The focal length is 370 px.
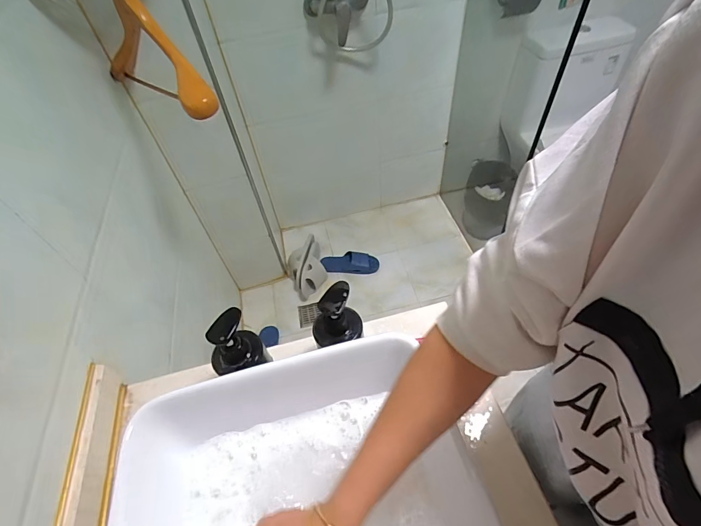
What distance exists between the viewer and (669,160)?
0.165m

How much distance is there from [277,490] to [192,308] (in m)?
1.133

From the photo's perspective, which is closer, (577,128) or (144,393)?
(577,128)

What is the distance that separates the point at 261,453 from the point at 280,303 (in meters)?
1.175

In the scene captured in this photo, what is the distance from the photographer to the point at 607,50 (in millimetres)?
1439

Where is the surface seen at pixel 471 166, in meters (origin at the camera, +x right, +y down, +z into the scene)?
(0.628, -0.500, 1.900)

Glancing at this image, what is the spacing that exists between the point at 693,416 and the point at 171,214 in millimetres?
1313

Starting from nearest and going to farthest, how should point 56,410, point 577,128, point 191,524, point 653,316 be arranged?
point 653,316 < point 577,128 < point 191,524 < point 56,410

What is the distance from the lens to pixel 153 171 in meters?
1.083

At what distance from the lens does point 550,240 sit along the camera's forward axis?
8.30 inches

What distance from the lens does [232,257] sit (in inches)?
57.50

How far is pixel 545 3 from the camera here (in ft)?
4.510

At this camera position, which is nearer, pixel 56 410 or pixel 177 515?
pixel 177 515

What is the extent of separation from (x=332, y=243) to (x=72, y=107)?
1116mm

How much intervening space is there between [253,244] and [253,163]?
1.224 feet

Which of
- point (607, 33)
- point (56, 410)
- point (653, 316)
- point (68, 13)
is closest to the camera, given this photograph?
point (653, 316)

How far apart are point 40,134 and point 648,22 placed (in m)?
2.049

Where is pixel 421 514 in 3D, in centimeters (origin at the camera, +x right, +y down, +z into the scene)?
(8.2, 28.9, 42.1)

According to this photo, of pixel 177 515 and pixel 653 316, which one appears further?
pixel 177 515

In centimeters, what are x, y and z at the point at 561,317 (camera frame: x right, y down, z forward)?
(13.7, 3.6, 23.8)

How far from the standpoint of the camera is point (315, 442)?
1.560 feet

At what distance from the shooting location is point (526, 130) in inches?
60.85

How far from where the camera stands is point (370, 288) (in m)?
1.667
